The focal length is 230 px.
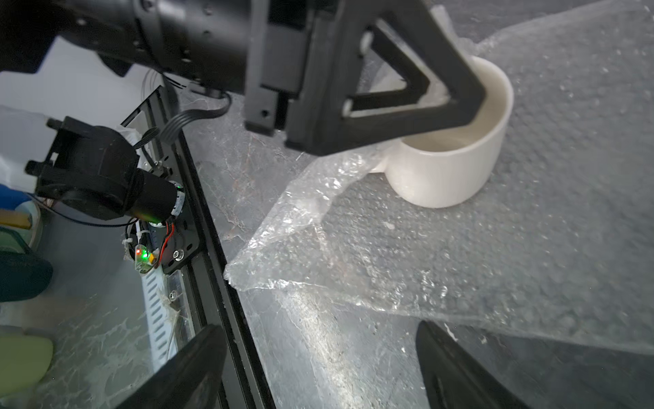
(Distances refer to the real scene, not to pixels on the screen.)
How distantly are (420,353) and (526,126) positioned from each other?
235mm

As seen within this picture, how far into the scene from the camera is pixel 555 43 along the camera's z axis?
23.1cm

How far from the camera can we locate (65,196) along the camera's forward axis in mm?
231

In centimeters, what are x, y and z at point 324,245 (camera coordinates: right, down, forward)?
(0.4, 4.3, 25.5)

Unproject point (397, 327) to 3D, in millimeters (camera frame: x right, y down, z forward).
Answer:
(69, 103, 205)

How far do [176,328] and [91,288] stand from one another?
220 millimetres

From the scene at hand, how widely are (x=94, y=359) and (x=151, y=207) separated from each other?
22.3 cm

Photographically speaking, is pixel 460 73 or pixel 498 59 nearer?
pixel 460 73

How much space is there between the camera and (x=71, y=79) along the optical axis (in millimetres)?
437

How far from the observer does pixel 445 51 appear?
3.69 inches

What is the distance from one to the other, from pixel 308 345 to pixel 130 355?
0.255 metres

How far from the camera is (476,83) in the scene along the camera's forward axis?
102 millimetres

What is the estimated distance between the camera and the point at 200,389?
3.13 inches

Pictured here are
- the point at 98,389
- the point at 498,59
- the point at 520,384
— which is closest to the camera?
the point at 520,384

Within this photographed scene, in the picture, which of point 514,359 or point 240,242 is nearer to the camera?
point 514,359

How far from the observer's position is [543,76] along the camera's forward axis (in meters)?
0.225

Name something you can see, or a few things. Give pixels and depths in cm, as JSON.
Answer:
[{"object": "mug", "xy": [453, 172], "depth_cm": 16.9}]

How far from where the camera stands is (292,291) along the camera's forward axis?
25.2 centimetres
